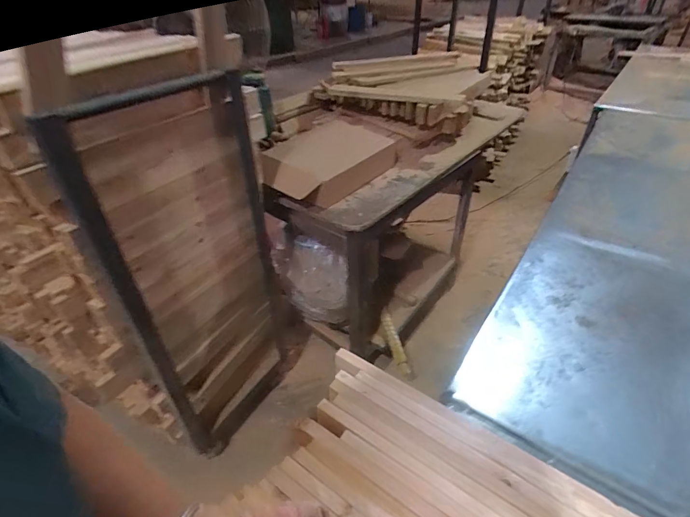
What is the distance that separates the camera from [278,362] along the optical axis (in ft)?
5.077

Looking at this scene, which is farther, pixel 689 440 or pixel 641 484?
pixel 689 440

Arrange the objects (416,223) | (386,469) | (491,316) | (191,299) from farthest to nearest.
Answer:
1. (416,223)
2. (191,299)
3. (491,316)
4. (386,469)

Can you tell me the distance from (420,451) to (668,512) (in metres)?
0.333

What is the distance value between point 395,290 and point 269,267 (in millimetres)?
516

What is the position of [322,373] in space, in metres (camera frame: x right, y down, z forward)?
(-0.093, 0.476, 1.609)

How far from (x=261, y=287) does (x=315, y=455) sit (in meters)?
0.822

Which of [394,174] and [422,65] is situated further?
[422,65]

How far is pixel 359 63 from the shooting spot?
58.36 inches

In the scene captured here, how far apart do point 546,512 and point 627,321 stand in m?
0.495

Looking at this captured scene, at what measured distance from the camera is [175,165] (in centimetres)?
86.4

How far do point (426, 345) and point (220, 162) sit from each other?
123.6cm

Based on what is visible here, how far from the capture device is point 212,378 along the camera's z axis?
118.7cm

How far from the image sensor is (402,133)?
57.91 inches

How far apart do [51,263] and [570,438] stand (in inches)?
40.29

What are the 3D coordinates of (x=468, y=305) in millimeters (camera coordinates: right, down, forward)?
(658, 250, 2058)

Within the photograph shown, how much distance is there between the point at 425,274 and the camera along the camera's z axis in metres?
1.648

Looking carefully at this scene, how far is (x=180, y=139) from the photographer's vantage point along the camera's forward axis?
838 mm

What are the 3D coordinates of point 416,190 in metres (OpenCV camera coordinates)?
(0.227, -0.215, 1.227)

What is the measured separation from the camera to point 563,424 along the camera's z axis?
2.021ft

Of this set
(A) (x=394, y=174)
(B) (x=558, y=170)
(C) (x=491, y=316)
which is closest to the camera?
(C) (x=491, y=316)

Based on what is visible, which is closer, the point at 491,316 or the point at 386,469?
the point at 386,469

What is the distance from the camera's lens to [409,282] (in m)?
1.632
